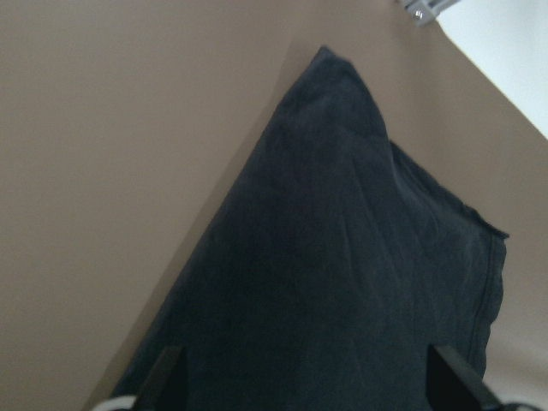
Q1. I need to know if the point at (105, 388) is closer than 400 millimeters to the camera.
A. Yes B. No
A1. A

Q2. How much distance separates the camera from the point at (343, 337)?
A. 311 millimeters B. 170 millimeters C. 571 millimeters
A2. A

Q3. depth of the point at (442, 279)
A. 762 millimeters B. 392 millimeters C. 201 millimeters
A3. B

